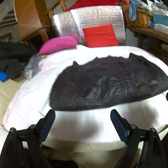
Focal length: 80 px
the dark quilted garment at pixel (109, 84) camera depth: 8.9 inches
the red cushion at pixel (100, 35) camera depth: 33.0 inches
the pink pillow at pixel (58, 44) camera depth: 25.8 inches
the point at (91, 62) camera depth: 16.9 inches
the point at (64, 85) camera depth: 11.0 inches
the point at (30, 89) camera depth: 17.6 inches
